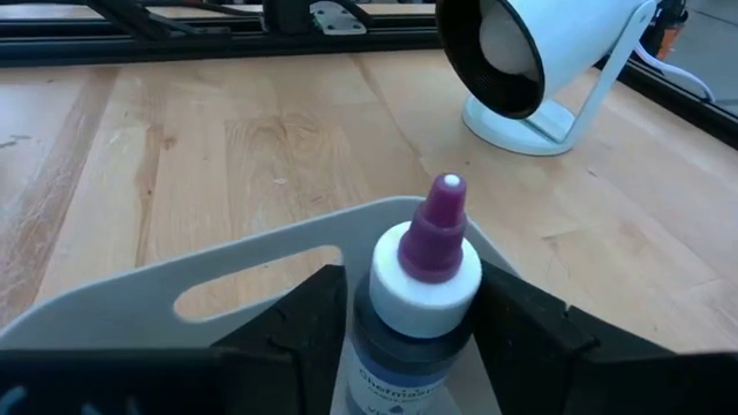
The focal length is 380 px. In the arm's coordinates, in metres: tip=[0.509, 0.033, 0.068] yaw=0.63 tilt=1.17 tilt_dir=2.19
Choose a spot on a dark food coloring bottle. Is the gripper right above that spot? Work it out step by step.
Dark food coloring bottle: at (426, 277)
Spot straight below the gripper: (406, 272)
Gap right in the image: about 0.001 m
Gap up in the image: about -0.017 m
Image right, in the arm's axes = (cos(yaw), sin(yaw)) = (cos(0.63), sin(0.63)) = (0.808, 0.589)
Image up, in the arm's axes = (-sin(yaw), cos(yaw)) = (-0.589, 0.808)
Move = gap right * image right + gap up * image up = 0.001 * (0.808, 0.589) + (-0.017) * (-0.589, 0.808) = (0.011, -0.013) m
Goal = tip + move = (0.509, 0.033) + (0.011, -0.013) = (0.520, 0.020) m
Length of the move = sqrt(0.011^2 + (-0.013)^2) = 0.017 m
Lined up (within 0.02 m)? 0.017 < 0.02, so yes
